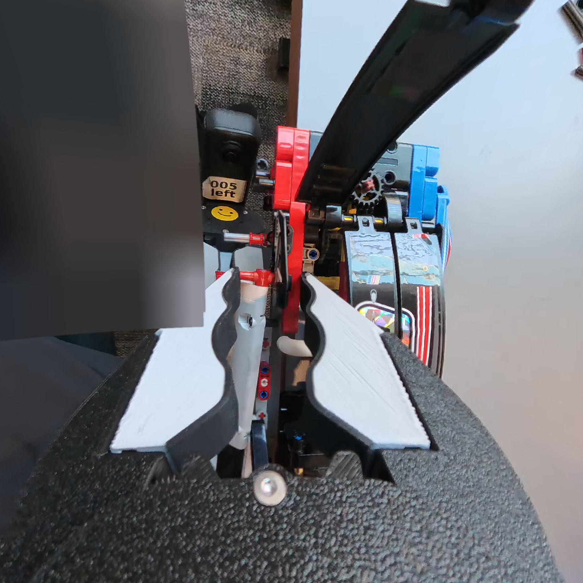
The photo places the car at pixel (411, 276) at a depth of 14 centimetres.
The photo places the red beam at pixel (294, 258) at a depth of 15 centimetres.
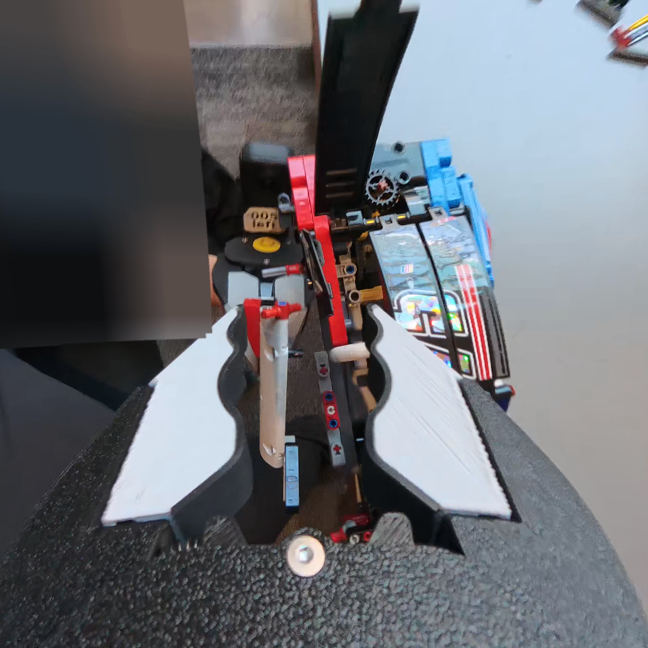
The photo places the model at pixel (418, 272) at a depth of 16 centimetres.
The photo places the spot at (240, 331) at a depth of 12 centimetres.
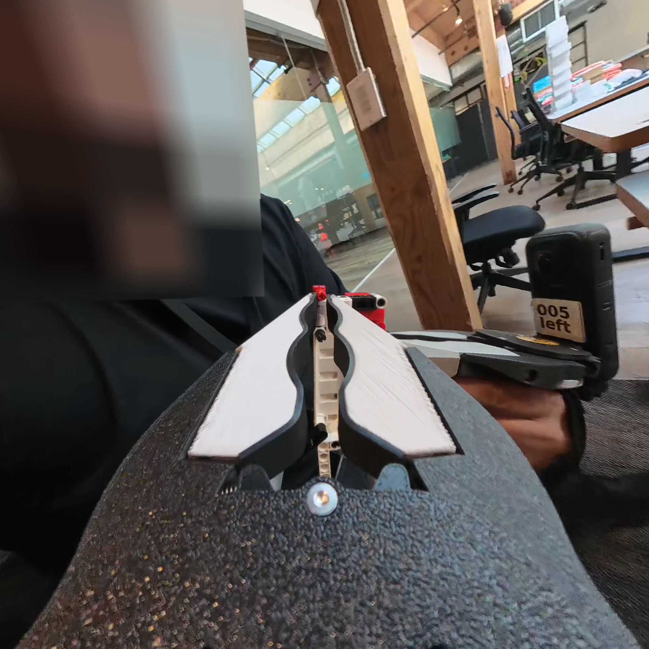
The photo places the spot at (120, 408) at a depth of 22 centimetres.
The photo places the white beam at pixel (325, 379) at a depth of 17 centimetres.
